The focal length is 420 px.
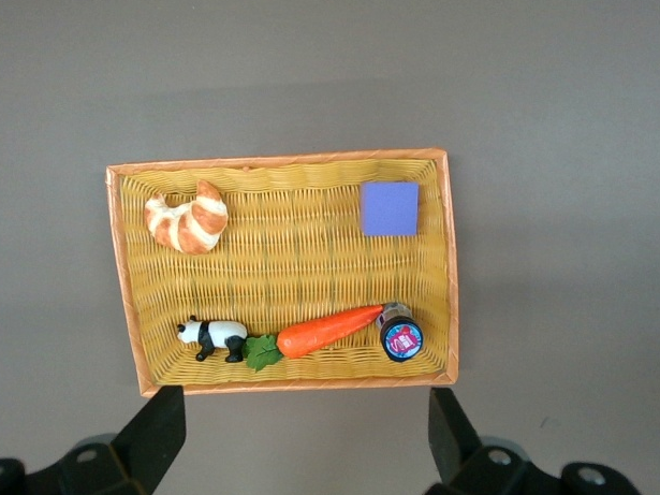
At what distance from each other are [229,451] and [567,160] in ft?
2.00

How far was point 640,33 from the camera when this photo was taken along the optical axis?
51.6 centimetres

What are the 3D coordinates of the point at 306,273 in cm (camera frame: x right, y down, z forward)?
(-3.1, 3.4, 54.9)

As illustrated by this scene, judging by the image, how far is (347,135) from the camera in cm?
53.4

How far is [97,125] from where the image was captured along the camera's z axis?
1.755 feet

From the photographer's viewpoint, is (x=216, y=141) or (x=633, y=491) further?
(x=216, y=141)

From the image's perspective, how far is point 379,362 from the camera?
1.747 ft

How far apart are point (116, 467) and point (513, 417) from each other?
60.1cm

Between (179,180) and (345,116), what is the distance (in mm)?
220

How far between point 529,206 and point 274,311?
1.196 ft

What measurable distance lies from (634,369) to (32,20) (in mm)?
914

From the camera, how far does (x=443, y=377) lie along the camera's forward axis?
50.0cm

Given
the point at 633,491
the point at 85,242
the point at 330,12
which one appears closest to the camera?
the point at 633,491

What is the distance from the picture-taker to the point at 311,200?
0.54 meters

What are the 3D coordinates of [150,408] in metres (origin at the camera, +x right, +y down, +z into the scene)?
(-0.056, 0.051, 0.129)

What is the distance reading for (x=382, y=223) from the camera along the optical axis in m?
0.48

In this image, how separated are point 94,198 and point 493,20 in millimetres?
556

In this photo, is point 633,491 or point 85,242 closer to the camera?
point 633,491

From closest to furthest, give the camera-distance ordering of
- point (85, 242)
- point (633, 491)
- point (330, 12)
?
point (633, 491), point (330, 12), point (85, 242)

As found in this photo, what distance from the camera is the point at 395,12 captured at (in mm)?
516

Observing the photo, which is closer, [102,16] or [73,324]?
[102,16]

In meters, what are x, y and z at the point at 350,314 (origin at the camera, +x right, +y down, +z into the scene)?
(0.026, 0.086, 0.536)

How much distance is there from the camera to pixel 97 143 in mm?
538
